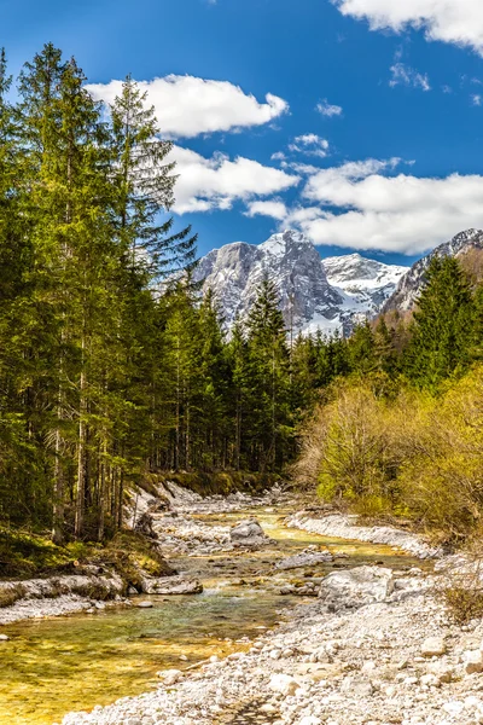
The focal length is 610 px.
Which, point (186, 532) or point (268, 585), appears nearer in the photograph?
point (268, 585)

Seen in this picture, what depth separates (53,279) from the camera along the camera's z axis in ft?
52.8

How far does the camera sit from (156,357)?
2962 centimetres

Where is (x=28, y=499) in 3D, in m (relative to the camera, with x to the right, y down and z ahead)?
(-5.62, 3.61, 16.05)

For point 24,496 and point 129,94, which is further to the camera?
point 129,94

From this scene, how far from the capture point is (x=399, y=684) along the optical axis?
7902 mm

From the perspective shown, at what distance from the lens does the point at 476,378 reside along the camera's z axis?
87.0 ft

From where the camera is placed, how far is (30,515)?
1504 cm

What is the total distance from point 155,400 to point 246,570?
833 inches

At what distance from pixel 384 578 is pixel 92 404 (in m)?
10.5

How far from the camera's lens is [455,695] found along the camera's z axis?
7.30 metres

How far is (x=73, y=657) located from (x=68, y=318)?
9.59 meters

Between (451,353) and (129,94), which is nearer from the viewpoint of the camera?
(129,94)

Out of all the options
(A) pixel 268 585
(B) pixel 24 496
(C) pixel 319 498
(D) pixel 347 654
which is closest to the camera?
(D) pixel 347 654

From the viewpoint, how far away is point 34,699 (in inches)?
325

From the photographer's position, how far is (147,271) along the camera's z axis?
26500mm

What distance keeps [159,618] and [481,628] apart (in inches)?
269

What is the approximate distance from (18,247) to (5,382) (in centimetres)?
379

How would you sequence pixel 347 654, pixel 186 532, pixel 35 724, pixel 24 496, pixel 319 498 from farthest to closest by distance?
pixel 319 498 > pixel 186 532 > pixel 24 496 > pixel 347 654 > pixel 35 724

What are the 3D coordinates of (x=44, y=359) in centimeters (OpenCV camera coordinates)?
(-515, -8, 1586)

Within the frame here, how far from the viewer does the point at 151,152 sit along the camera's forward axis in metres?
26.2

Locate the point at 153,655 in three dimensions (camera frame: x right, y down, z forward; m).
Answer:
(-1.53, 5.11, 10.61)

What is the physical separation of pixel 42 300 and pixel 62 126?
659 centimetres
